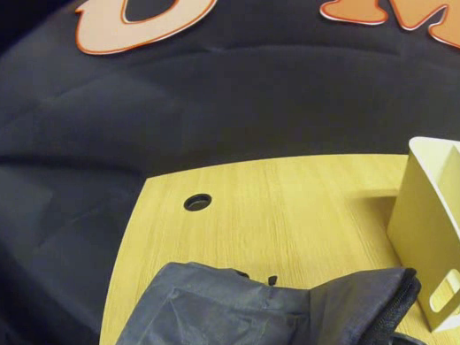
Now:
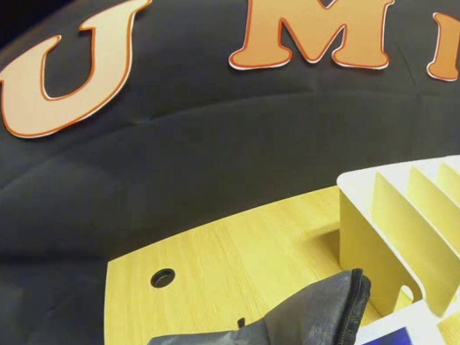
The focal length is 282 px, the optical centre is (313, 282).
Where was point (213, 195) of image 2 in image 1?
[273, 133]
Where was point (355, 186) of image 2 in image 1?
[427, 153]
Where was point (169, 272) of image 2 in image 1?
[206, 198]
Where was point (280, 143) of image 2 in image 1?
[358, 96]
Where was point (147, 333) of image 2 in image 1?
[164, 254]
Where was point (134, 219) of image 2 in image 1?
[184, 141]
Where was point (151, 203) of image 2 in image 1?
[206, 129]
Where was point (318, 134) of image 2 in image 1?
[399, 96]
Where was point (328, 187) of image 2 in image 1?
[394, 152]
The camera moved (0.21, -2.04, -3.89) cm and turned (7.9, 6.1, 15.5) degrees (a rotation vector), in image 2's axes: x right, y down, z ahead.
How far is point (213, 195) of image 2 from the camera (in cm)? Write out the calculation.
Match in image 1: (273, 133)
Lens distortion: too large to triangulate
Estimated depth ≈ 58.6 cm
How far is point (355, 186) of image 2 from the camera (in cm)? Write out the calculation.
Match in image 1: (427, 153)
Lens distortion: too large to triangulate
Estimated depth ≈ 44.2 cm
